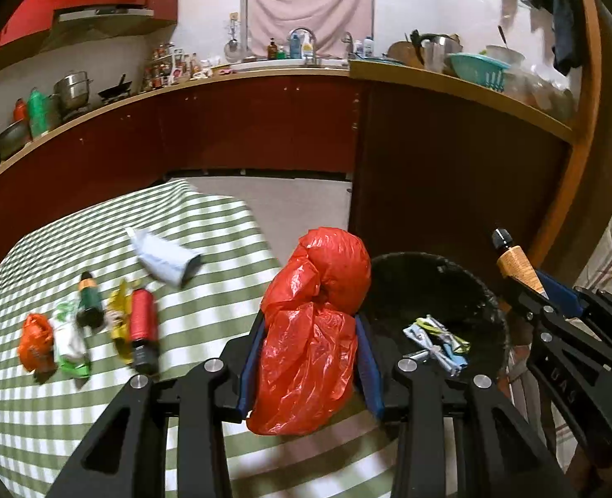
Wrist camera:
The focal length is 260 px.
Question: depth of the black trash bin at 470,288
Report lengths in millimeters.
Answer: 301

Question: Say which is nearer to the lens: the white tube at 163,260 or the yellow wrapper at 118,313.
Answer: yellow wrapper

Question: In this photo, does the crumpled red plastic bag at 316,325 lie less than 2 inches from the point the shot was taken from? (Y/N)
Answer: N

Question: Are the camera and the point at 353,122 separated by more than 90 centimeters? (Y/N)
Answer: Y

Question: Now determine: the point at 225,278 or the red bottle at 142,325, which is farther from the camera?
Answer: point at 225,278

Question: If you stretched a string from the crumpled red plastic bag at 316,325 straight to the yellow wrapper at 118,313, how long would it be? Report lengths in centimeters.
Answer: 16.6

